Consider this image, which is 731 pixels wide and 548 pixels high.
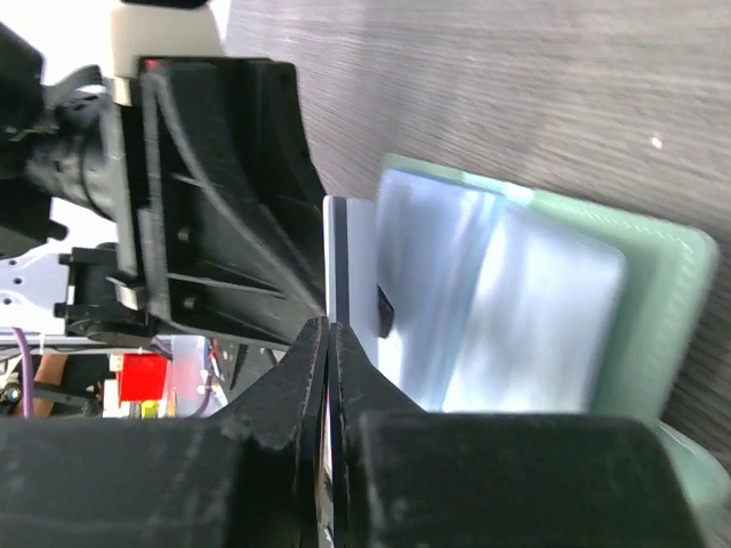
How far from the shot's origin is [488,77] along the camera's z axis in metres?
0.18

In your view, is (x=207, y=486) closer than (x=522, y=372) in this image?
Yes

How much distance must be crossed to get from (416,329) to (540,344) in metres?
0.06

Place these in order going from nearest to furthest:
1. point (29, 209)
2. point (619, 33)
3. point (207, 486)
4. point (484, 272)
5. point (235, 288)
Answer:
1. point (207, 486)
2. point (619, 33)
3. point (484, 272)
4. point (235, 288)
5. point (29, 209)

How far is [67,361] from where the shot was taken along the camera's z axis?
4.542ft

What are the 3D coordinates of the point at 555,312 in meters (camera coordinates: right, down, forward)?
(0.056, 0.011, 0.148)

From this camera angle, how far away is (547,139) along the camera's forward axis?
0.16m

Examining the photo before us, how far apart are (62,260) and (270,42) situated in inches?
10.51

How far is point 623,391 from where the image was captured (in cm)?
13.0

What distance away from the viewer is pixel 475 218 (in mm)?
174

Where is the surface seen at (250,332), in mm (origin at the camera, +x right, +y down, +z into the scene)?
(-46, 23, 194)

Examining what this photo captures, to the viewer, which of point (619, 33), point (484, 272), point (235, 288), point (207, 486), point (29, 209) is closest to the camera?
point (207, 486)

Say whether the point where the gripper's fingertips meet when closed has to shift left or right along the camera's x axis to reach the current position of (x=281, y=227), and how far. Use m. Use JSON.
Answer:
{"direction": "left", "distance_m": 0.019}

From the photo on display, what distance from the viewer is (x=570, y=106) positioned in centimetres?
15.2

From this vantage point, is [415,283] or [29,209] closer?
[415,283]

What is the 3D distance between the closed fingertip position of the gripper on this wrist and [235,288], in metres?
0.06

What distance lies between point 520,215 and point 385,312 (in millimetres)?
65

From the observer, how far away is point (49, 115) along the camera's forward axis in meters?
0.21

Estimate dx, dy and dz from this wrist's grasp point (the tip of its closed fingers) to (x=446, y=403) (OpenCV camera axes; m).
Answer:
(0.042, 0.031, 0.037)

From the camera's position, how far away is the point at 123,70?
0.16 meters

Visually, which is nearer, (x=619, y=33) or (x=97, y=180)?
(x=619, y=33)

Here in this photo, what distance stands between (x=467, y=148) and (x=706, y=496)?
0.13 meters

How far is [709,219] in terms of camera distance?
0.382 feet

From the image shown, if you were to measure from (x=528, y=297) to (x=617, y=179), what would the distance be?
42mm

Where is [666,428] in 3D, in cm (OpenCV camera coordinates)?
(7.1, 3.7, 12.1)

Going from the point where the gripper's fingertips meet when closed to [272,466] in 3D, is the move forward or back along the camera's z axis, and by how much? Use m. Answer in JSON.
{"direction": "back", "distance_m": 0.105}
